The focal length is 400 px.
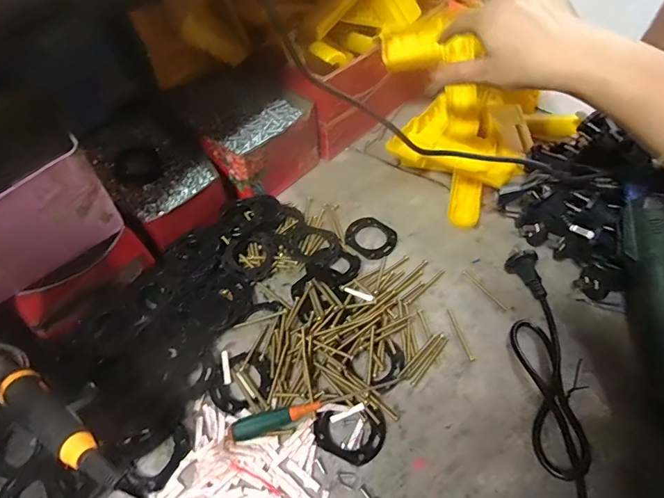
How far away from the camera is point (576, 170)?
1.439ft

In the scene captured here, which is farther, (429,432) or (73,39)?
(73,39)

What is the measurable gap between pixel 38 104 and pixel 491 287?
1.690 feet

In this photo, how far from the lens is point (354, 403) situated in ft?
1.120

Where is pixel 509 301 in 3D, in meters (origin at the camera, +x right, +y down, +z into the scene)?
(0.178, 0.053, 0.408)

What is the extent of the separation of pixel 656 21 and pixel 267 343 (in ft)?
1.835

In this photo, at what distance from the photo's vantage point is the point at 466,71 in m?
0.355

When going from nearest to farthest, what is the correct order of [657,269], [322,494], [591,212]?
1. [322,494]
2. [657,269]
3. [591,212]

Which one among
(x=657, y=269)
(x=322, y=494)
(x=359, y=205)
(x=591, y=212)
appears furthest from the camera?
(x=359, y=205)

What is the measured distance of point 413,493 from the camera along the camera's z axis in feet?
1.010

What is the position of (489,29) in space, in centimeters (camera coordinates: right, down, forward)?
(12.6, -17.5, 32.6)

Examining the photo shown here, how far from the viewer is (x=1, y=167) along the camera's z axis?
0.394 m

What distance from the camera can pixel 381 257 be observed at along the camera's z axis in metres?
0.446

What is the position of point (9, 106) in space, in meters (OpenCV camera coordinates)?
(-0.329, -0.145, 0.404)

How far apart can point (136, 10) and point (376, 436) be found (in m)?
0.509

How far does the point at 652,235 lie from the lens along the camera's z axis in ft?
1.188

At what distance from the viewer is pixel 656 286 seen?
348mm

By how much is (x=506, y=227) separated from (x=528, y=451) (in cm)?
24.1

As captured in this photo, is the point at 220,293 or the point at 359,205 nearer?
the point at 220,293

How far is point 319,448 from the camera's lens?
0.325m

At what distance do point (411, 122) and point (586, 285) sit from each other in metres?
0.272

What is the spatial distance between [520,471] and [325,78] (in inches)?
16.72

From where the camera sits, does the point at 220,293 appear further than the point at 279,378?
Yes
